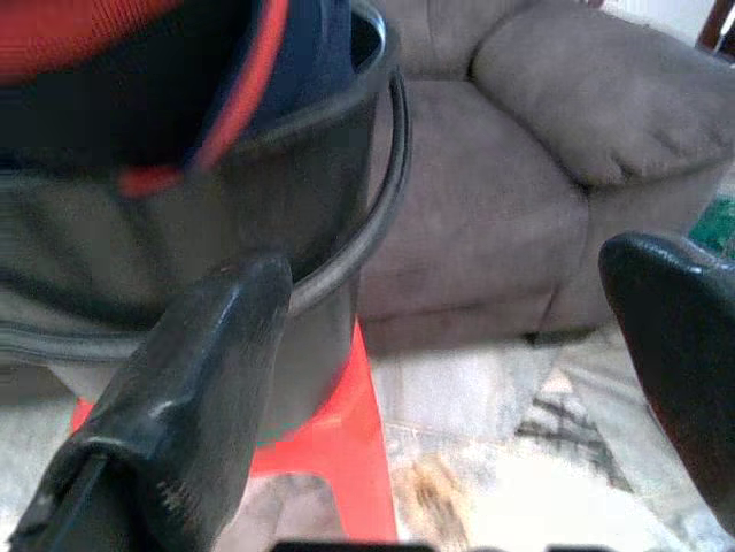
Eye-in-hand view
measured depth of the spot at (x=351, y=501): 18.9 inches
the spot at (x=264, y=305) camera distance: 3.3 inches
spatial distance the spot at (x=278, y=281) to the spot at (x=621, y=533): 34.6 inches
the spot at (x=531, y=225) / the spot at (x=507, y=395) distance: 15.1 inches
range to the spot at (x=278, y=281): 3.7 inches
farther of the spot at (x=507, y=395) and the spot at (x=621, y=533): the spot at (x=507, y=395)
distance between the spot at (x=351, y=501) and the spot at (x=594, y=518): 19.8 inches
